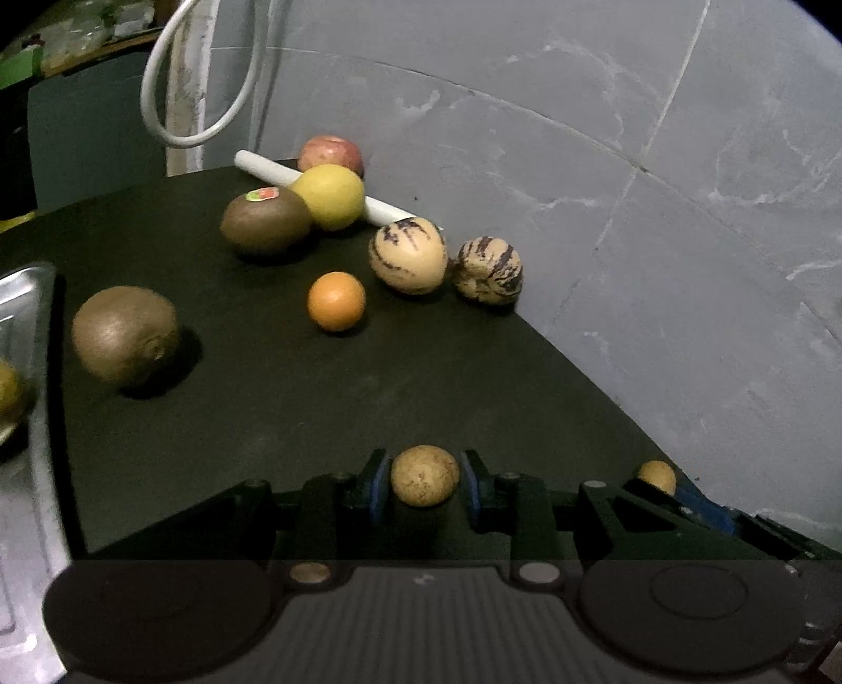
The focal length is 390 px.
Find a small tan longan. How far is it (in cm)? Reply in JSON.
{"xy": [423, 474], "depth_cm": 14.1}
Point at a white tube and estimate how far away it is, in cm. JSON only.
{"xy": [379, 207], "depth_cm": 31.3}
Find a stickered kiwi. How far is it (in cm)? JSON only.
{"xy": [266, 221], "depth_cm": 22.6}
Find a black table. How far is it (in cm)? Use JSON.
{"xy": [316, 399], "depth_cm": 19.1}
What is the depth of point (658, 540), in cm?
6.5
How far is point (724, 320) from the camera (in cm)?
18.1
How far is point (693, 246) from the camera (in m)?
0.18
